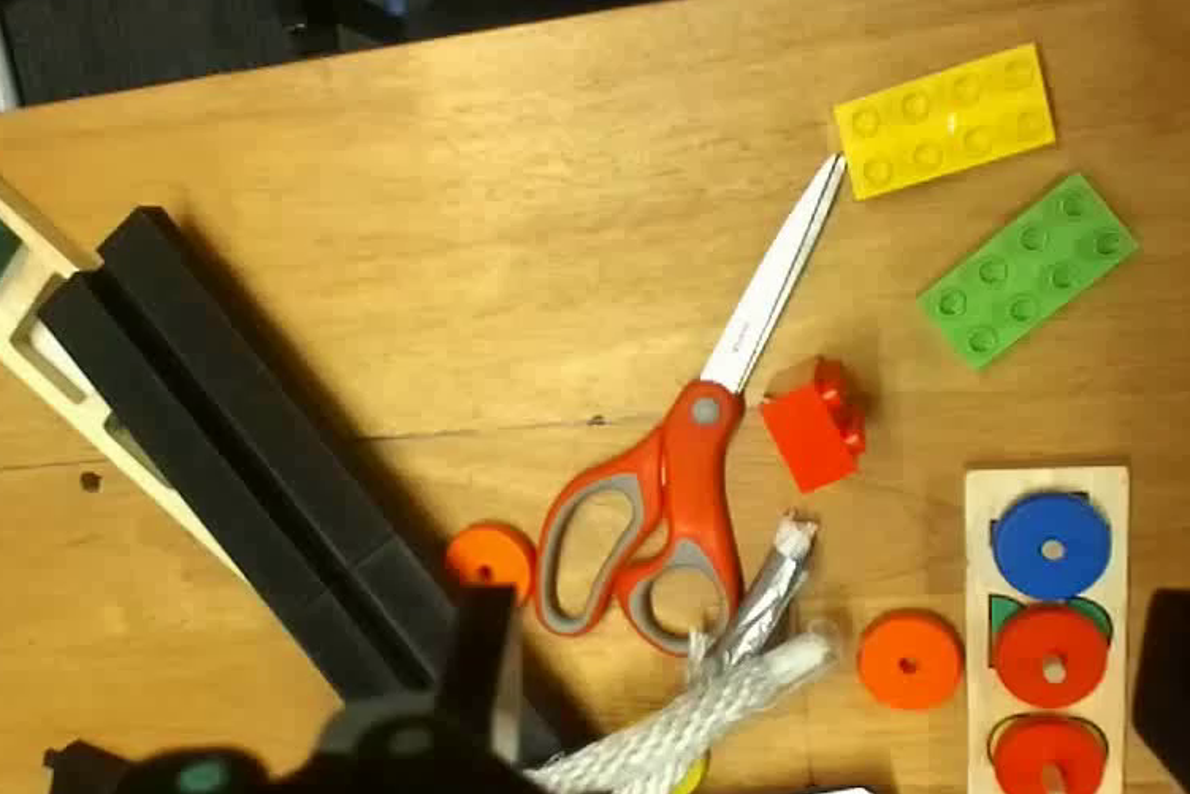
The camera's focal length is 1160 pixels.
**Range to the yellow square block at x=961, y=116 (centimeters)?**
37.5 cm

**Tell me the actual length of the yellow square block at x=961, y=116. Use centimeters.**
6.5 cm

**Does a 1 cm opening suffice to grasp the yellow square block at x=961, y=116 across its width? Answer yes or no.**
No

